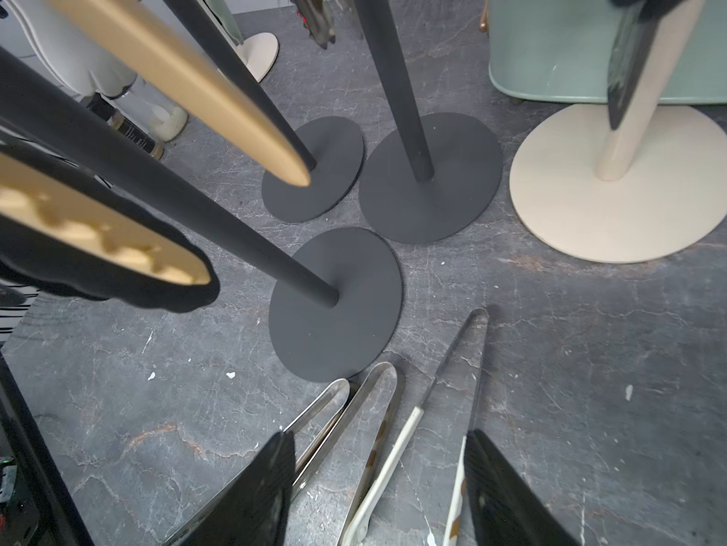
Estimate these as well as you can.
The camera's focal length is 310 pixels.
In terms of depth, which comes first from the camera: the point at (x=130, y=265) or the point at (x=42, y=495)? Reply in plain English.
The closer one is the point at (x=130, y=265).
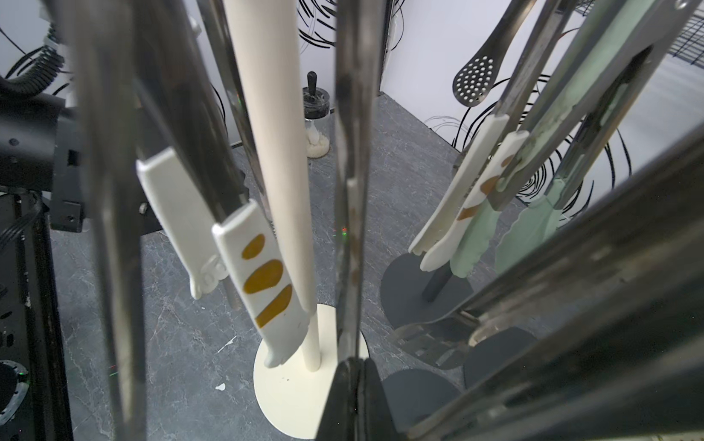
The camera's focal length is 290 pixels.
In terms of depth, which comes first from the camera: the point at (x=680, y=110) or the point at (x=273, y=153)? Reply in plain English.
The closer one is the point at (x=273, y=153).
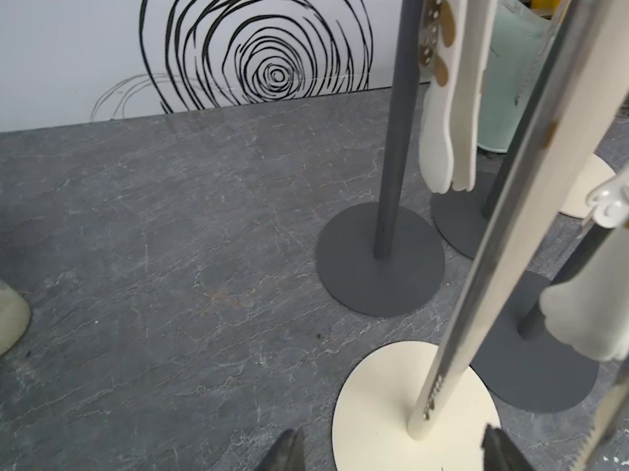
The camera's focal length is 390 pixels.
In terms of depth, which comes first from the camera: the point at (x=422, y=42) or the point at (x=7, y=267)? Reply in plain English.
The closer one is the point at (x=422, y=42).
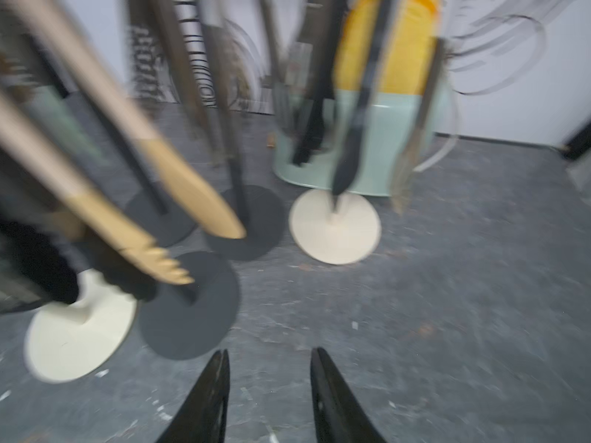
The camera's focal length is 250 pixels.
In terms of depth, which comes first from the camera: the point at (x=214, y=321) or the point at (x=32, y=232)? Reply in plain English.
The closer one is the point at (x=32, y=232).
